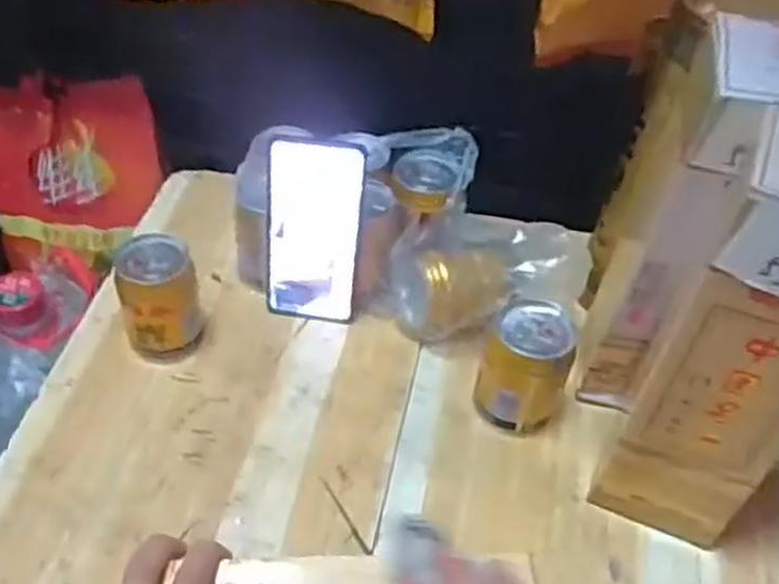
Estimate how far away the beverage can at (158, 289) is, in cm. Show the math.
Edges: (144, 233), (173, 360)
Physical size across the view ≈ 10.7 cm
Apparent size = √((173 - 144)² + (360 - 233)²) = 130 px
Focal length ≈ 840 px
Depth = focal length · physical size / apparent size = 840 · 10.7 / 130 = 69.1 cm
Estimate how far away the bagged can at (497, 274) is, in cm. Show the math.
Edges: (385, 293), (590, 250)
Physical size across the view ≈ 17.3 cm
Apparent size = √((590 - 385)² + (293 - 250)²) = 209 px
Depth = focal length · physical size / apparent size = 840 · 17.3 / 209 = 69.5 cm
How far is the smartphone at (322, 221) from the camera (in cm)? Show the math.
Edges: (317, 142), (303, 319)
Physical size across the view ≈ 14.6 cm
Apparent size = √((317 - 303)² + (319 - 142)²) = 178 px
Depth = focal length · physical size / apparent size = 840 · 14.6 / 178 = 68.9 cm
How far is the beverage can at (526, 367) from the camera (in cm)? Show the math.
Edges: (545, 301), (504, 432)
Physical size across the view ≈ 10.4 cm
Apparent size = √((545 - 504)² + (432 - 301)²) = 137 px
Depth = focal length · physical size / apparent size = 840 · 10.4 / 137 = 63.8 cm
